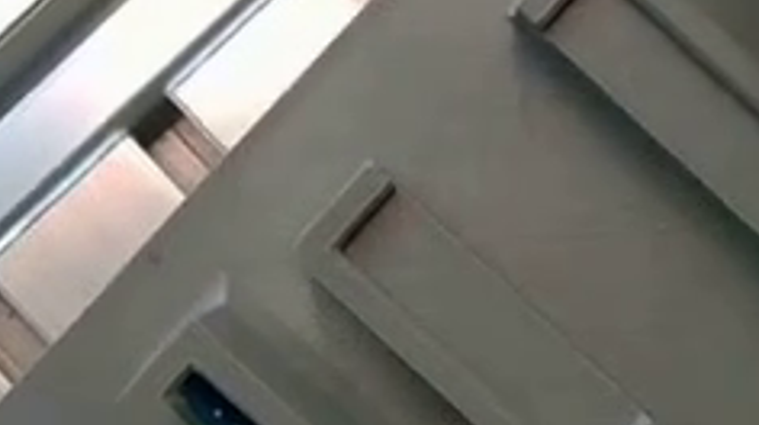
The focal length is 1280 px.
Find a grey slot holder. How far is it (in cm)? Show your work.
Location: (612, 17)
Edge pixels: (661, 147), (745, 53)
Size in the image = √((745 - 661)² + (147 - 53)²) = 126 px
Actual size ≈ 1.8 cm
Distance from the camera = focal length × actual size / size in the image = 1280 × 1.8 / 126 = 18.3 cm
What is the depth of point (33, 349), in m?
0.198
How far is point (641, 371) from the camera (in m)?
0.192
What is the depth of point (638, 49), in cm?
18.4
